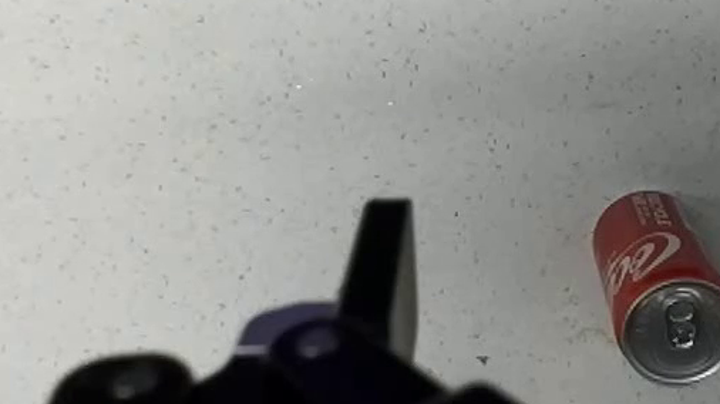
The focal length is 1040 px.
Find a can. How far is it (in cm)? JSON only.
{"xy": [675, 307], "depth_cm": 44.6}
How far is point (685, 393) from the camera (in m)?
0.584
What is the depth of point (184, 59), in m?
0.513
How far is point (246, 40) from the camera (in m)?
0.512
